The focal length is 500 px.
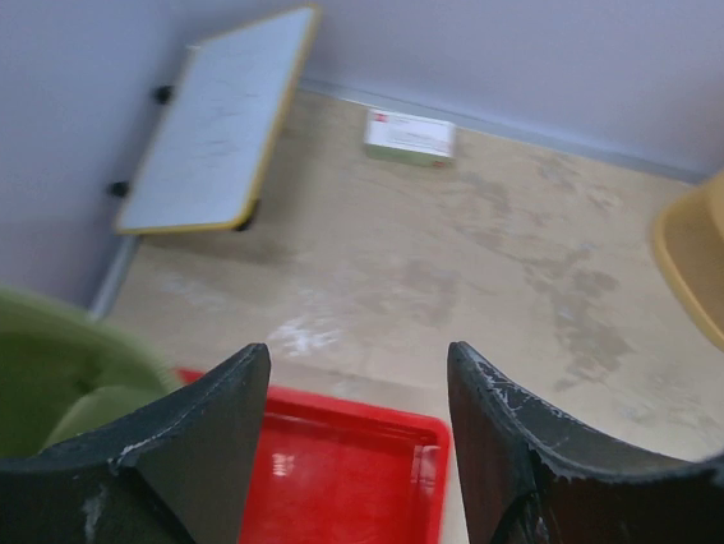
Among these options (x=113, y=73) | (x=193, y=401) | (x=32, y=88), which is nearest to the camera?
(x=193, y=401)

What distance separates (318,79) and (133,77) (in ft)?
0.801

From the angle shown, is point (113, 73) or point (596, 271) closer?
point (113, 73)

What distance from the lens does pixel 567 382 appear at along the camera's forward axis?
1.909 ft

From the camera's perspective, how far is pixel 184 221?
0.523 metres

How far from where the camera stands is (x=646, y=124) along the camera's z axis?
65.1 centimetres

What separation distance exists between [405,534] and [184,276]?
1.250 feet

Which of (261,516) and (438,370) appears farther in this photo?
(438,370)

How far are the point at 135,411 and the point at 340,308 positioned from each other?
0.506 m

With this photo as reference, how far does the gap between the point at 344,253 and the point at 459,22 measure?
311 mm

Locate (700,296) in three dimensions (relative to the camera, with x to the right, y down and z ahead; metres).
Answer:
(0.424, 0.031, 0.598)

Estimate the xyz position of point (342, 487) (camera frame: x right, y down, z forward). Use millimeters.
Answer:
(-20, 228, 528)

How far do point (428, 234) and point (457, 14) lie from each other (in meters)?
0.264

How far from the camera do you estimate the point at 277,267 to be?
0.612m

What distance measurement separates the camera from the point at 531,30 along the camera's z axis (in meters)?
0.570

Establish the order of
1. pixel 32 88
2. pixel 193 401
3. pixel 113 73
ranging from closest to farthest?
pixel 193 401 < pixel 32 88 < pixel 113 73

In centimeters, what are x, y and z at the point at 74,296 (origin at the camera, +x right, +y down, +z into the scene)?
(-32.9, 2.8, 58.1)

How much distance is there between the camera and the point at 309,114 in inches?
27.28

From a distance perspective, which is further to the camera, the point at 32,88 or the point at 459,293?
the point at 459,293

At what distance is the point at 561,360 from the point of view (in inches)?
23.26

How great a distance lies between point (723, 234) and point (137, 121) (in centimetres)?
71.9

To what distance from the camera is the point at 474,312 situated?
606 millimetres

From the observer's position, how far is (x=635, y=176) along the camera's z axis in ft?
2.258
